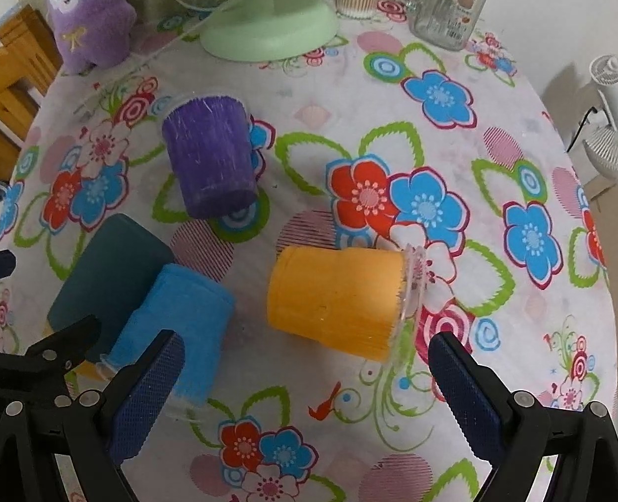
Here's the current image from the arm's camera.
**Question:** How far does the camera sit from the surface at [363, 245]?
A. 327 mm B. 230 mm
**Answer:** B

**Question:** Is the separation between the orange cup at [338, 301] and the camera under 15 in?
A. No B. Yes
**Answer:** B

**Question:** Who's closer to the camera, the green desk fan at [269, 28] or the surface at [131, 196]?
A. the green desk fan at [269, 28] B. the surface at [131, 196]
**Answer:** B

